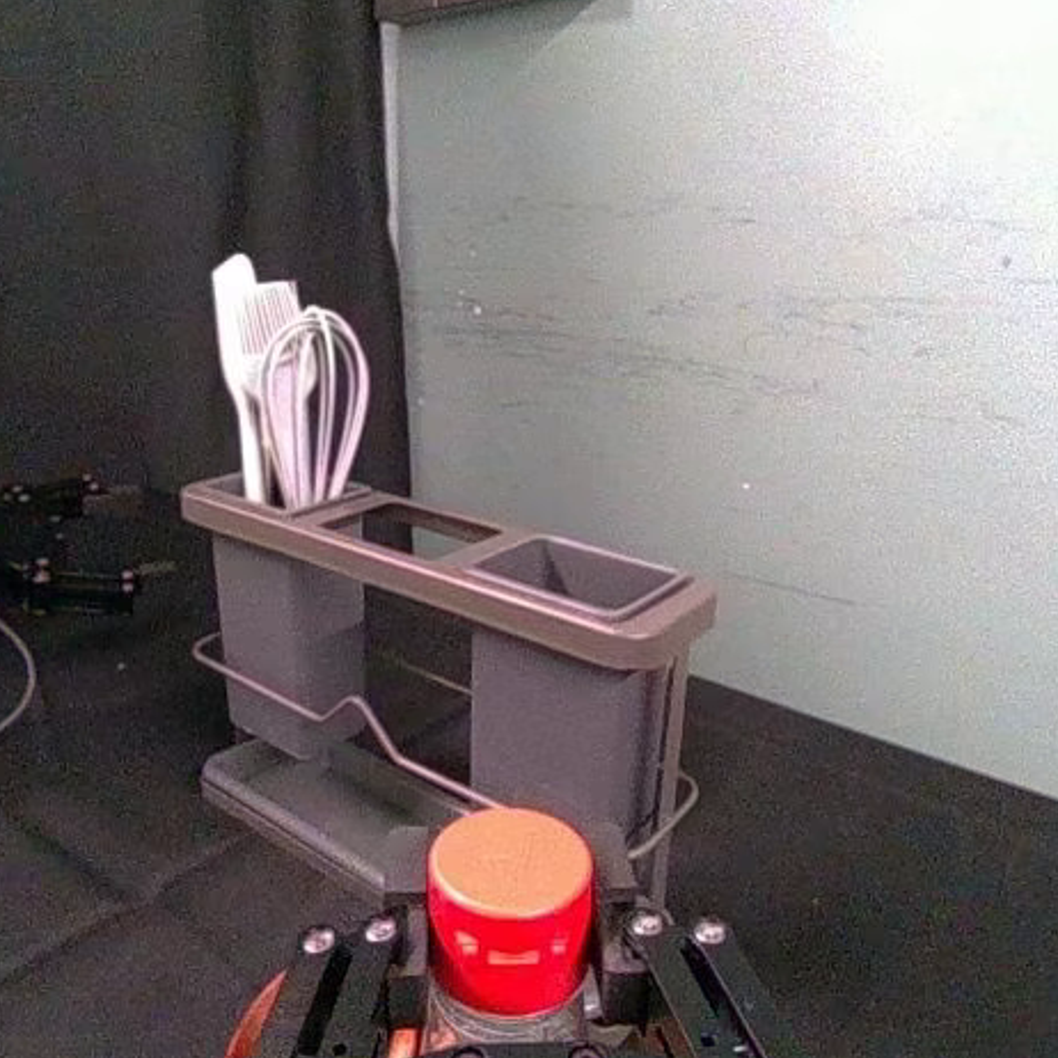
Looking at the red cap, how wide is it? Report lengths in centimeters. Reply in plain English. About 2.6cm, judging by the image.
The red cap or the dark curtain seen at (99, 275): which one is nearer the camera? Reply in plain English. I'd say the red cap.
